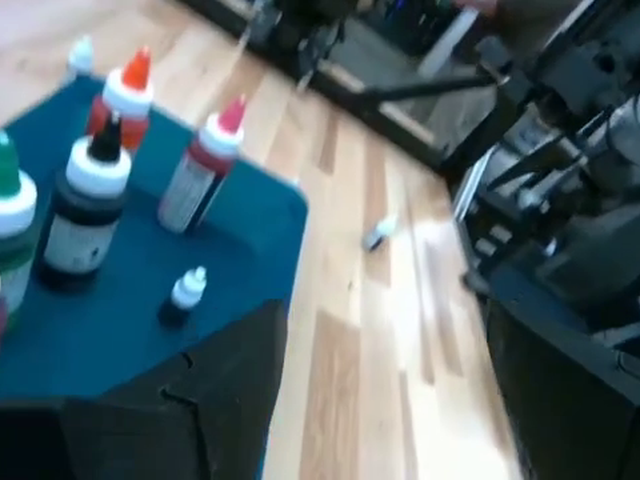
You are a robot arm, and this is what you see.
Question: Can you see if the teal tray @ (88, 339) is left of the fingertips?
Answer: yes

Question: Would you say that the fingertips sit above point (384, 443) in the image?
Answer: Yes.

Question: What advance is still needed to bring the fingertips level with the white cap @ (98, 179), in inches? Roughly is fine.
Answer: 4 inches or so.

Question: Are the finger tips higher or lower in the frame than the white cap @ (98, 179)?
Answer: The finger tips are lower in the frame.

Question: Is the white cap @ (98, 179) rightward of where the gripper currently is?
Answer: no

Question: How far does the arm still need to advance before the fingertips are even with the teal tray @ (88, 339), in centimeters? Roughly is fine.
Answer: Around 12 centimeters to go.

